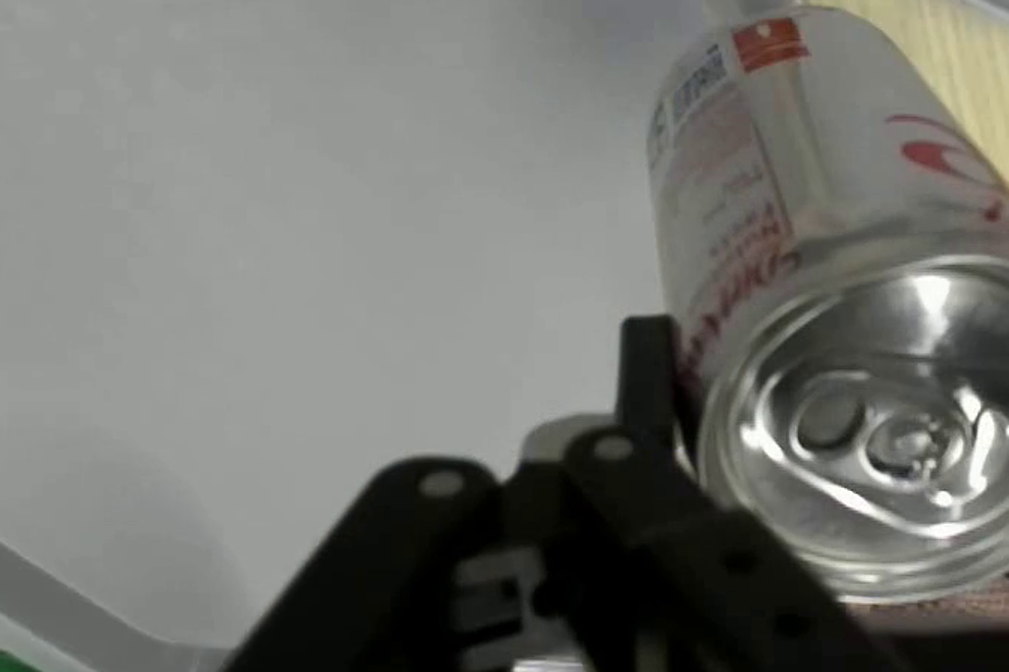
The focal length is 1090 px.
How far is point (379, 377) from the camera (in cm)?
31.5
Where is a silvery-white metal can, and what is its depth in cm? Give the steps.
Position in the image: (903, 383)
Edges: (700, 434), (1006, 187)
Size in pixels = √((1006 - 700)² + (434 - 187)²) = 393 px
Physical size ≈ 5.4 cm
Distance from the camera = focal length · physical size / size in pixels = 1090 · 5.4 / 393 = 15.0 cm
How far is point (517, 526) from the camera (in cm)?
11.4
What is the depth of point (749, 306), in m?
0.138
